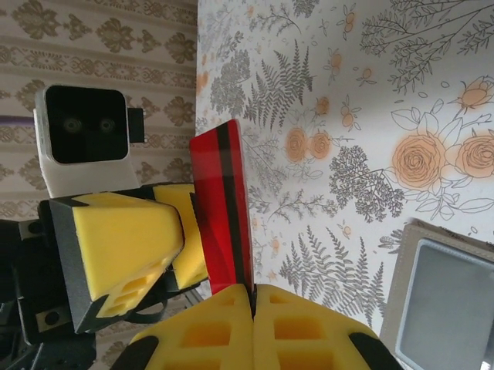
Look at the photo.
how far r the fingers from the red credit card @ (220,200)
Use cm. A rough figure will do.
Looks like 3 cm.
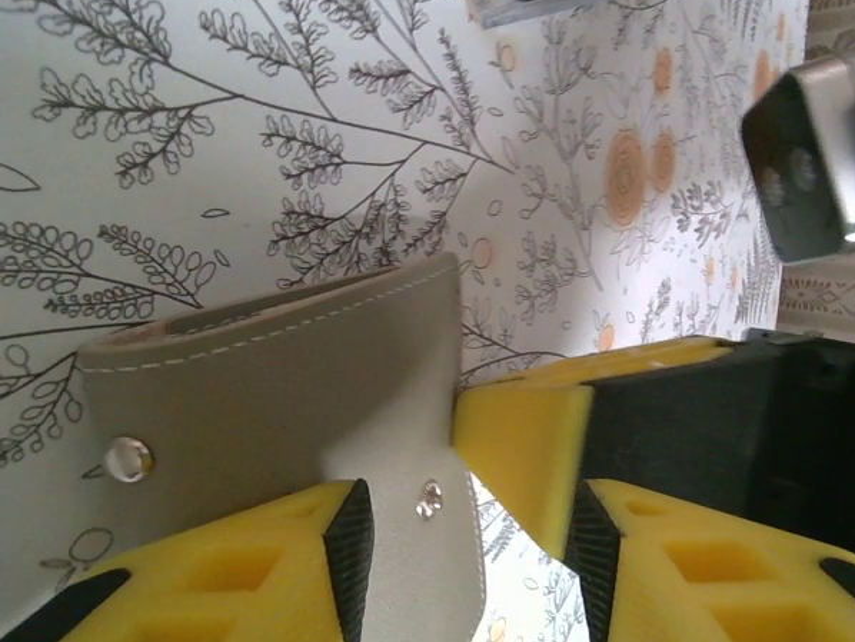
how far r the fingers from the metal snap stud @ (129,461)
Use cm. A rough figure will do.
Looks like 5 cm.
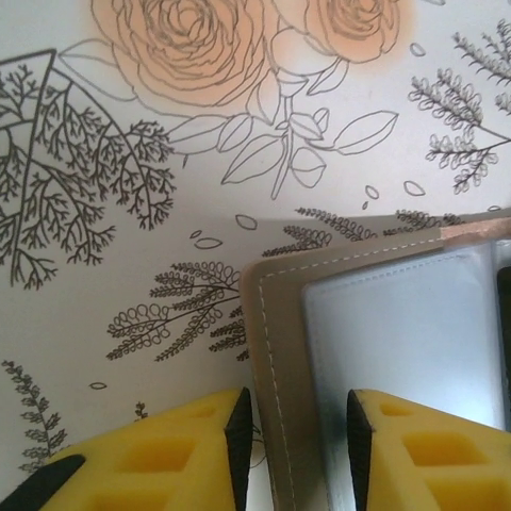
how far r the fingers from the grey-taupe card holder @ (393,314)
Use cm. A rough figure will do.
Looks like 3 cm.
